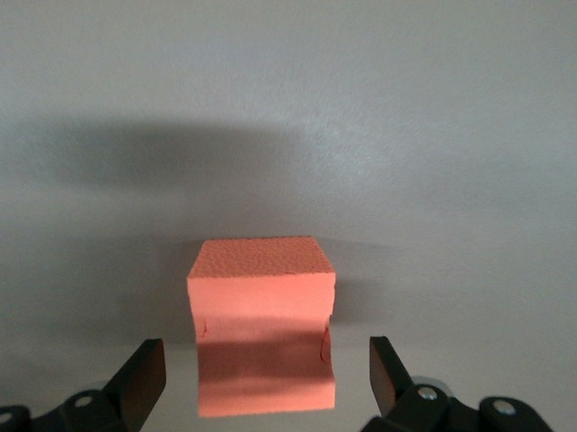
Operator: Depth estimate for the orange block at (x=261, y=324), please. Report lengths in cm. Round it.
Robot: Roughly 14 cm from the viewpoint.
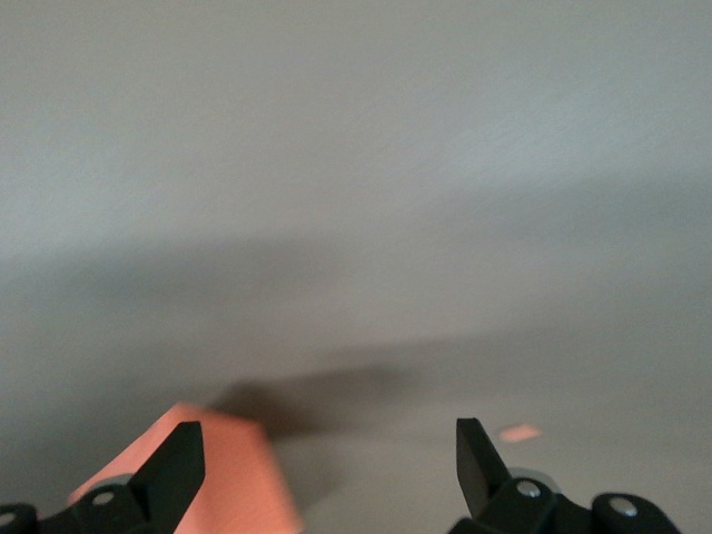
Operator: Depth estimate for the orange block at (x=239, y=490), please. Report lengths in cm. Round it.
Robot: Roughly 18 cm from the viewpoint.
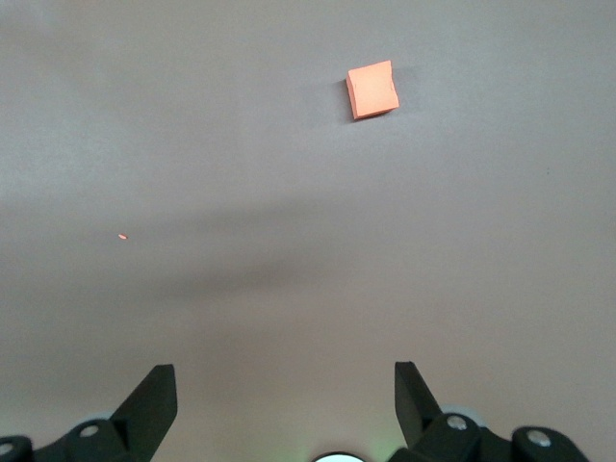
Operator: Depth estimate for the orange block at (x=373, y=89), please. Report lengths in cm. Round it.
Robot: Roughly 53 cm from the viewpoint.
